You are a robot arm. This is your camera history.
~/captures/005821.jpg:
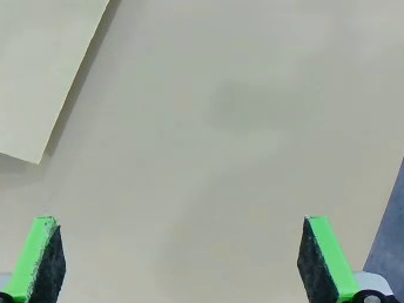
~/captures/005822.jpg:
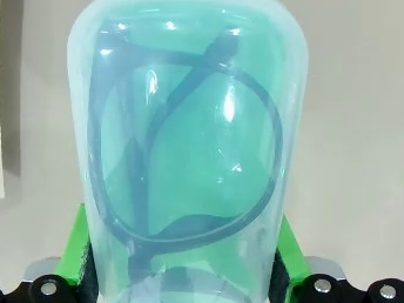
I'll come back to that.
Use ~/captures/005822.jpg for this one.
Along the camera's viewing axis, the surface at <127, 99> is 4.0 inches out.
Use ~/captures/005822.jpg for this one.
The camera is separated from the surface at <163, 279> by 4.7 inches.
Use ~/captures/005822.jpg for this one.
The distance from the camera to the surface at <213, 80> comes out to 3.9 inches.
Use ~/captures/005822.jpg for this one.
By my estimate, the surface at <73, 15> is 10.5 inches from the camera.
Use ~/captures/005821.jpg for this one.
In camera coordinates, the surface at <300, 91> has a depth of 16.4 inches.
